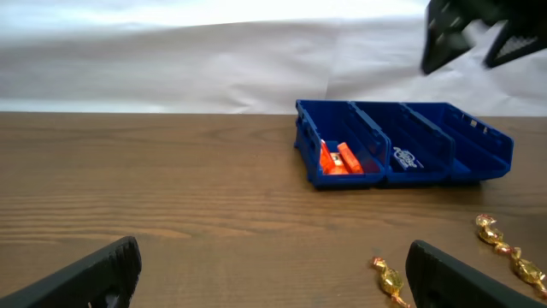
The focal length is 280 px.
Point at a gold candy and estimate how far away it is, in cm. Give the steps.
Location: (390, 277)
Endpoints: (381, 286), (401, 278)
Apparent span = √((401 − 381)² + (286 − 278)²) = 22 px
Actual span ≈ 2.2 cm
Distance = focal length × actual span / apparent span = 280 × 2.2 / 22 = 28.0 cm
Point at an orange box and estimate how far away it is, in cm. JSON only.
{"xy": [350, 159], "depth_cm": 42.2}
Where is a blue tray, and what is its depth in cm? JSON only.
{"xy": [424, 133], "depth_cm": 44.1}
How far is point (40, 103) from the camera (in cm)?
57.4
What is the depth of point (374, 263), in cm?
29.4
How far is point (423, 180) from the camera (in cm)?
40.8
